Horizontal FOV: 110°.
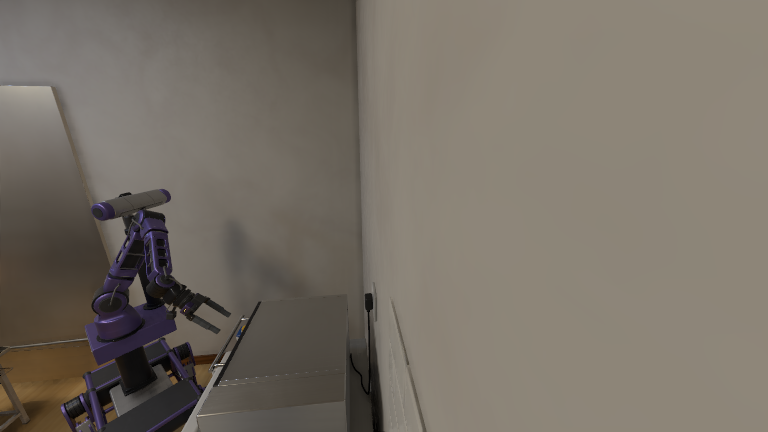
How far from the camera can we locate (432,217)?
0.659 feet

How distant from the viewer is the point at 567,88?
73 mm

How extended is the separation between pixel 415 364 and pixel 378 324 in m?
0.492

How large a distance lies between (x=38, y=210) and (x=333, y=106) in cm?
187.9

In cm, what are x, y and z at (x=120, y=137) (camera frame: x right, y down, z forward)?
(-154.7, -46.1, 158.4)

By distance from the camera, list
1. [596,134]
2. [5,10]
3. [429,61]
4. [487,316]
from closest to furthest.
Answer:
[596,134]
[487,316]
[429,61]
[5,10]

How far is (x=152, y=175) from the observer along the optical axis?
166.4cm

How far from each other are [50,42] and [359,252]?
80.55 inches

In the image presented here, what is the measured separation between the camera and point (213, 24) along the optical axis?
1480mm

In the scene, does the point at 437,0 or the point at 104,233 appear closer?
the point at 437,0

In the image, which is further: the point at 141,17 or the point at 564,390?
the point at 141,17

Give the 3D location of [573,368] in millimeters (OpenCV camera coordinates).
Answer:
(52, 42, 74)

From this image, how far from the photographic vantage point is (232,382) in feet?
2.208

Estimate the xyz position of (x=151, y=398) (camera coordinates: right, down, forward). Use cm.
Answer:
(-105.5, 82.8, 122.5)

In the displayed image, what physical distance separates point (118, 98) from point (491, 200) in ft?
7.207

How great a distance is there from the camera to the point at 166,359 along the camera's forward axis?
4.955ft

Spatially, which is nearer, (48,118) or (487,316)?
(487,316)

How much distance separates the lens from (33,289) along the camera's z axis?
175.4cm

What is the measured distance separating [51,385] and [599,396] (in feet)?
10.654

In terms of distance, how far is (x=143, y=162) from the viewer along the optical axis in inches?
64.45

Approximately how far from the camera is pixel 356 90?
5.450 ft

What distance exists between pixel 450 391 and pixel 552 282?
13.3 cm

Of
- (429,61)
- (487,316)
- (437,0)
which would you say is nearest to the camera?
(487,316)
